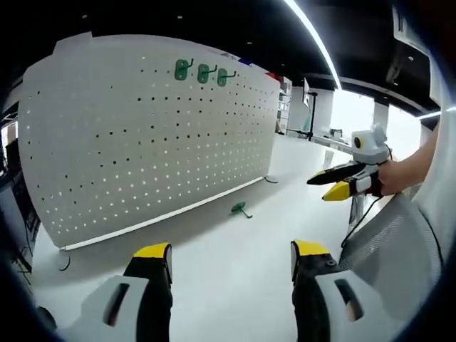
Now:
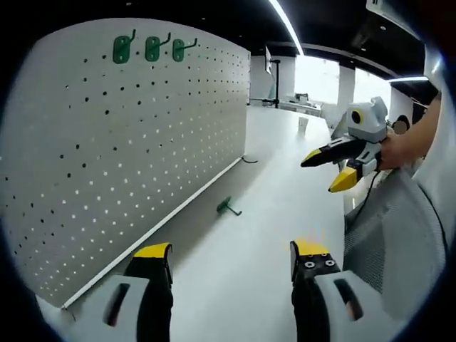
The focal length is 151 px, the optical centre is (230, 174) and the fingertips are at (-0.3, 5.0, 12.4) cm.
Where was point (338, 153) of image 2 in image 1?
[341, 175]
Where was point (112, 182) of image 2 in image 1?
[143, 165]
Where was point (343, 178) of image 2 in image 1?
[335, 188]
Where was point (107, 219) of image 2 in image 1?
[130, 192]
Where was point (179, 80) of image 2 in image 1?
[220, 101]
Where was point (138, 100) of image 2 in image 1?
[189, 110]
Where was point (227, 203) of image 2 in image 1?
[242, 207]
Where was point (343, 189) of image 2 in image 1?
[337, 200]
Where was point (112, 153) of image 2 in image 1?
[149, 144]
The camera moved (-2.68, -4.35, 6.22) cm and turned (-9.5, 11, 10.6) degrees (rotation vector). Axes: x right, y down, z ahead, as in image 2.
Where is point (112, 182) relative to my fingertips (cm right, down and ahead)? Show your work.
Match in image 1: (143, 165)
Lens distortion: too large to triangulate
Estimated depth ≈ 16.7 cm
Right of the camera ≈ -16.6 cm
Down from the camera ≈ 1.2 cm
Offset = (right, down, depth) - fingertips = (-16.6, 1.2, 16.7) - (-0.3, 5.0, 12.4) = (-16.3, -3.8, 4.3) cm
Would the fingertips close on that exact spot? no
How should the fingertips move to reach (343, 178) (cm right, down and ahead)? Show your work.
Match in image 1: (335, 188)
Lens distortion: too large to triangulate
Estimated depth ≈ 16.0 cm
Right of the camera ≈ 15.1 cm
Down from the camera ≈ 0.6 cm
Offset = (right, down, depth) - fingertips = (15.1, 0.6, 16.0) - (-0.3, 5.0, 12.4) = (15.4, -4.4, 3.6) cm
Would the fingertips close on that exact spot? no
